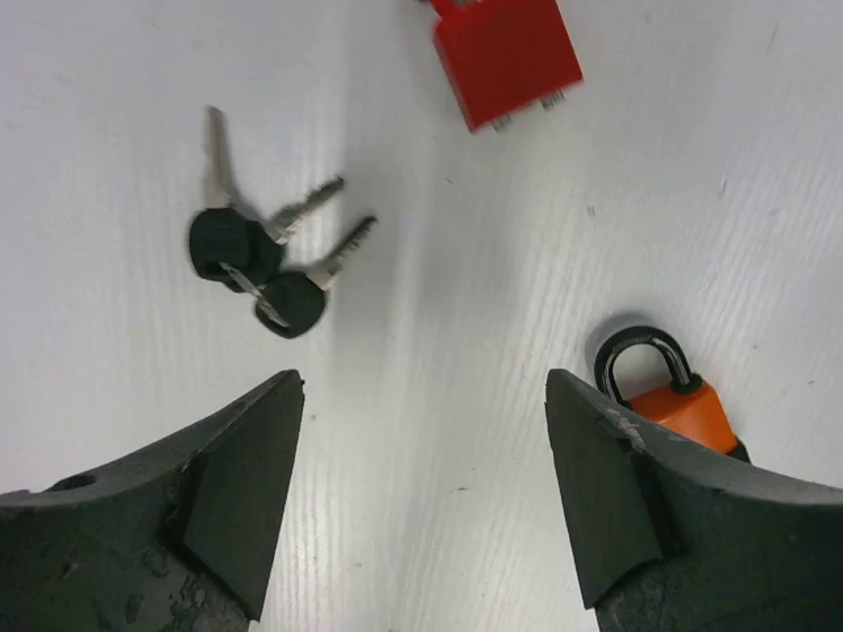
To grasp the padlock seen at 686,407, the jaws have to slide right.
The axial distance from the jaws to the padlock seen at 686,407 is 0.007 m.
